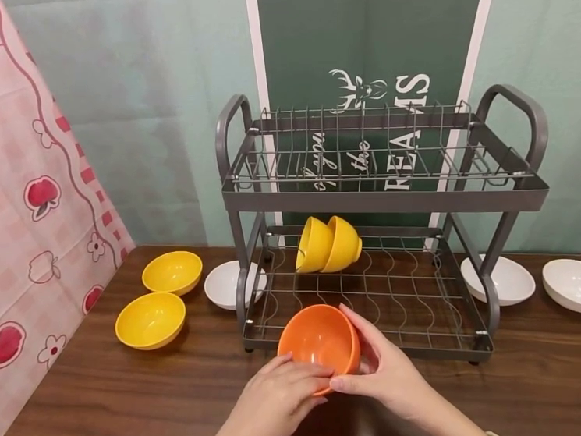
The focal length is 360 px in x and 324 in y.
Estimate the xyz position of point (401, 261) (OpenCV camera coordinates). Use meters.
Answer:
(0.227, 0.097, 0.753)

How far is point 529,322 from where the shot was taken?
0.625 meters

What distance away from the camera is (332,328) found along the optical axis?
47.3cm

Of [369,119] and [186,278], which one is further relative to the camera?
[186,278]

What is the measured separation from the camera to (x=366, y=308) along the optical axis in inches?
26.08

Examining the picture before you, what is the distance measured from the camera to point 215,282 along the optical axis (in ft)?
2.167

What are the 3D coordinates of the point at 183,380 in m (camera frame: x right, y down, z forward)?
(-0.164, 0.275, 0.563)

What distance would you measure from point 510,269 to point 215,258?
564mm

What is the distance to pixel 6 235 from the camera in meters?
0.510

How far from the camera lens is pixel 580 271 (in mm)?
634

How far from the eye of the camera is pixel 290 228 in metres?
0.737

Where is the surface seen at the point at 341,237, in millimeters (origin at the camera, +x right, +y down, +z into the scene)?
(84, 34, 600)

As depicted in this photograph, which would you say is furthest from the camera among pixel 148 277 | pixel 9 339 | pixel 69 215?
pixel 148 277

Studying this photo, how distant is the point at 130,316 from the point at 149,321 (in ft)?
0.118

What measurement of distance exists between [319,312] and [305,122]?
32.5 centimetres

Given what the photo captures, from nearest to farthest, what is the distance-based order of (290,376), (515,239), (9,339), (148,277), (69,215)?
(290,376) → (9,339) → (69,215) → (148,277) → (515,239)

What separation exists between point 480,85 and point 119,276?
2.567ft

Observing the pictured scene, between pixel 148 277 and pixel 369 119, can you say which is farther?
pixel 148 277

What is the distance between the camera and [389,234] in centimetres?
71.0

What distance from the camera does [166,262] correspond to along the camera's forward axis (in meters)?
0.702

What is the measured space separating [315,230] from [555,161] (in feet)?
1.410

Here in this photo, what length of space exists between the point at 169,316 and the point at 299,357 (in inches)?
9.93

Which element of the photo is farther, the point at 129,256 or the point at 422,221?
the point at 129,256
